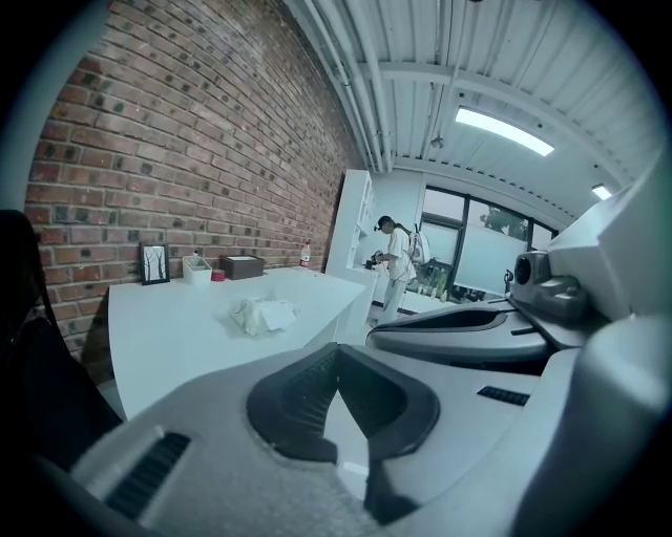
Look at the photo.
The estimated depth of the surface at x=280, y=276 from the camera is 92.2 cm.
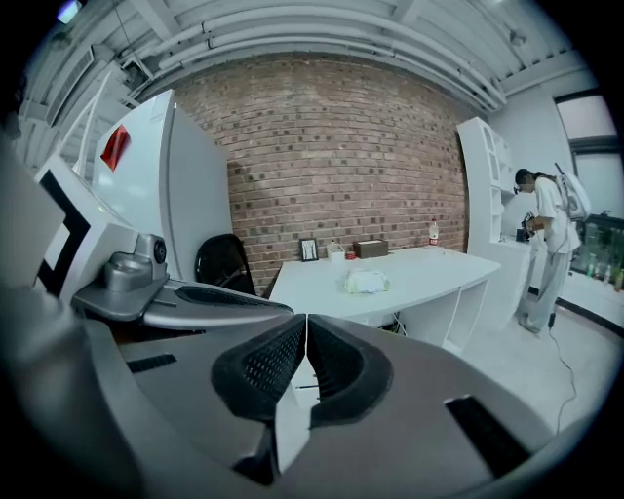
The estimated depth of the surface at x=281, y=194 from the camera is 90.0 cm.
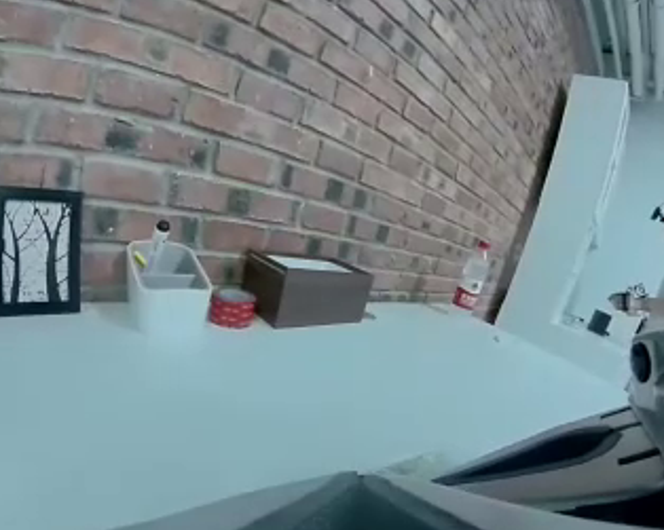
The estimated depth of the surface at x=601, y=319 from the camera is 131.2 cm.
